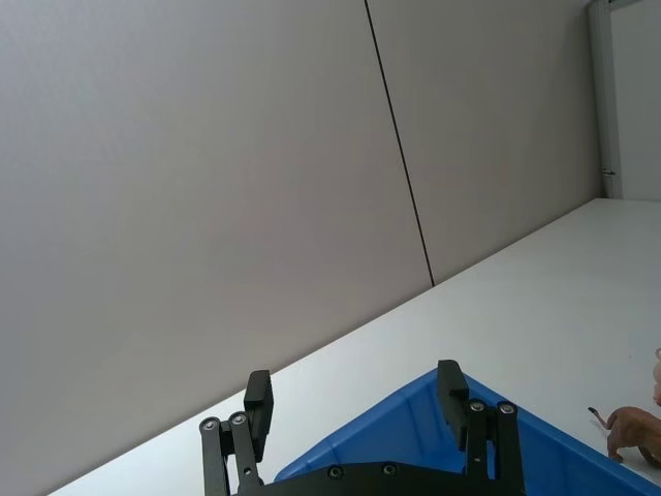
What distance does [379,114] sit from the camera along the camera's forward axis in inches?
22.47

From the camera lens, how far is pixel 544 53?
2.212 feet

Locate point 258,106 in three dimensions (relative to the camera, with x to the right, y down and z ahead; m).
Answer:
(-0.090, -0.166, 0.499)

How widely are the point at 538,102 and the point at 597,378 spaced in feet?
1.592

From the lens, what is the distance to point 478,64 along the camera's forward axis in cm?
62.5

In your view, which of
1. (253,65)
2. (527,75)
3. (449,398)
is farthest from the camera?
(527,75)

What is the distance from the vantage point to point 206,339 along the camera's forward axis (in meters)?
0.508

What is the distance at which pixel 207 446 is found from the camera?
0.146m

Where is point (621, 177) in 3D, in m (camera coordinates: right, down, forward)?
(0.536, -0.120, 0.748)

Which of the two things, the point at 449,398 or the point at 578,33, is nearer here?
the point at 449,398

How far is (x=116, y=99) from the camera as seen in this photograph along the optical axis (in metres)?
0.431

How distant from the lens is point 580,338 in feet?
1.462

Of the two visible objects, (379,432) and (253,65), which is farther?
(253,65)

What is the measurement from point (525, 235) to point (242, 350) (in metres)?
0.531

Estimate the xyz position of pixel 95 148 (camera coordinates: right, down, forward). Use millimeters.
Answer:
(-252, -100, 429)

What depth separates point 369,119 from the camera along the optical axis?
0.565m

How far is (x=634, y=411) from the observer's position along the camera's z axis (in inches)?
11.52

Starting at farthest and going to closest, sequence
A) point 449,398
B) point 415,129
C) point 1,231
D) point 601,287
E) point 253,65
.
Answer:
1. point 415,129
2. point 601,287
3. point 253,65
4. point 1,231
5. point 449,398

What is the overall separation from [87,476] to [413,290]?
483 mm

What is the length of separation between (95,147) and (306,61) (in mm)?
268

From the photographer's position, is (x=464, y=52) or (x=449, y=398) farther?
(x=464, y=52)

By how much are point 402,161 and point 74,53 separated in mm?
418

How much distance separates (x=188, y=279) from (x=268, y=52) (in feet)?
0.959
